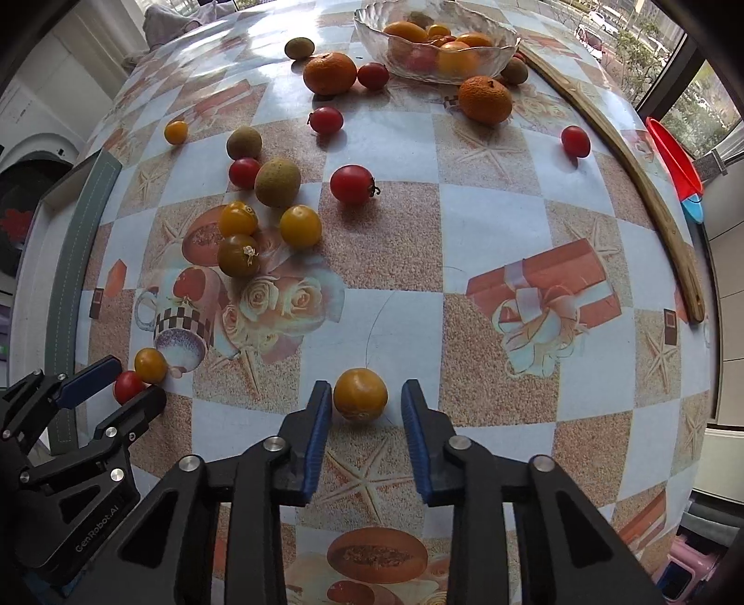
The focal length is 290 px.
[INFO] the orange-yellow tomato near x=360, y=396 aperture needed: 0.022 m.
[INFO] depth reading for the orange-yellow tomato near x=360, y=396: 0.111 m.
